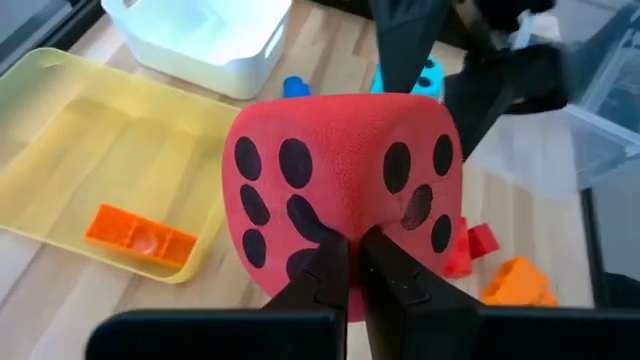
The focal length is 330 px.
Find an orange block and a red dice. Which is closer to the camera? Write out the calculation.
Orange block: at (121, 230), depth ~ 29.0 cm
Red dice: at (343, 161), depth ~ 9.7 cm
Comparison: 9.7 < 29.0
Closer to the camera: red dice
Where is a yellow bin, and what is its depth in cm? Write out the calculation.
Position in the image: (112, 138)
Edges: (78, 252), (135, 76)
Size in the image = sqrt((135 - 78)**2 + (252 - 76)**2) = 185 px
Real size ~ 19.7 cm
Depth = focal length * real size / size in the image = 330 * 19.7 / 185 = 35.1 cm
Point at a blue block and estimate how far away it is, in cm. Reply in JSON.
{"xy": [427, 86], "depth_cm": 39.8}
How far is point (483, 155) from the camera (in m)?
0.426
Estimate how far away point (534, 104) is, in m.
0.217
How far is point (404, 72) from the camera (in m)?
0.141
